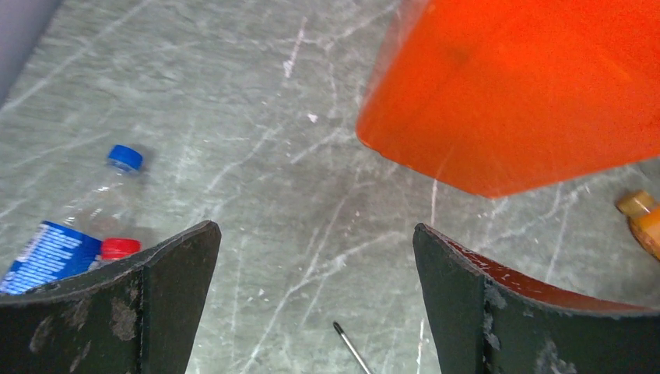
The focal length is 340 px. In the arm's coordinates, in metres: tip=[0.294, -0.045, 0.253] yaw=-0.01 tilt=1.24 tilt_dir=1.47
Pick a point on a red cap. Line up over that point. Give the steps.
Red cap: at (117, 247)
Spot straight below the gripper: (267, 274)
Gap right in the picture ≈ -0.139 m
Gap up in the picture ≈ 0.017 m
Picture right, in the arm's axes = (cos(yaw), sin(yaw)) = (cos(-0.01), sin(-0.01)) = (1.000, -0.010)
Picture up, in the arm's axes = (-sin(yaw), cos(yaw)) = (0.010, 1.000)
Move = gap right * picture right + gap up * picture up = -0.139 * (1.000, -0.010) + 0.017 * (0.010, 1.000) = (-0.139, 0.018) m
Goal = tip + move = (0.294, -0.045) + (-0.139, 0.018) = (0.155, -0.027) m
Distance to move = sqrt((-0.139)^2 + 0.018^2) = 0.140 m
Lined up before moving (within 0.02 m)? 0.140 >= 0.02, so no
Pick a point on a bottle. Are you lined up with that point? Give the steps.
Bottle: at (90, 220)
Spot straight below the gripper: (267, 274)
Gap right in the picture ≈ -0.183 m
Gap up in the picture ≈ 0.048 m
Picture right, in the arm's axes = (cos(yaw), sin(yaw)) = (cos(-0.01), sin(-0.01)) = (1.000, -0.010)
Picture up, in the arm's axes = (-sin(yaw), cos(yaw)) = (0.010, 1.000)
Move = gap right * picture right + gap up * picture up = -0.183 * (1.000, -0.010) + 0.048 * (0.010, 1.000) = (-0.183, 0.050) m
Goal = tip + move = (0.294, -0.045) + (-0.183, 0.050) = (0.111, 0.005) m
Distance to move = sqrt((-0.183)^2 + 0.050^2) = 0.190 m
Lined up (within 0.02 m)? 0.190 >= 0.02, so no
